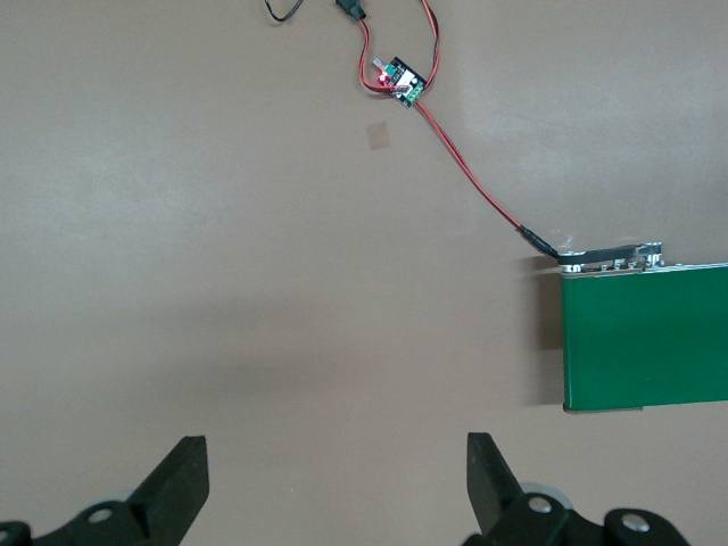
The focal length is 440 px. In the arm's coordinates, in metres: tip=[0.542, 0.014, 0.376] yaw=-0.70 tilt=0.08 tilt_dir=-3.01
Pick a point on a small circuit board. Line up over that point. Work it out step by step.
Small circuit board: pixel (405, 82)
Spot straight below the gripper: (376, 282)
Gap right in the picture: about 0.038 m
Gap up in the picture: about 0.232 m
Picture right, in the arm's axes = (cos(yaw), sin(yaw)) = (cos(-0.70), sin(-0.70)) = (0.765, -0.644)
Picture up, in the arm's axes = (-sin(yaw), cos(yaw)) = (0.644, 0.765)
Move = gap right * picture right + gap up * picture up = 0.038 * (0.765, -0.644) + 0.232 * (0.644, 0.765) = (0.178, 0.153) m
Goal = tip + move = (0.542, 0.014) + (0.178, 0.153) = (0.720, 0.167) m
Length of the move = sqrt(0.178^2 + 0.153^2) = 0.235 m
Already lined up (within 0.02 m)? 0.235 >= 0.02, so no
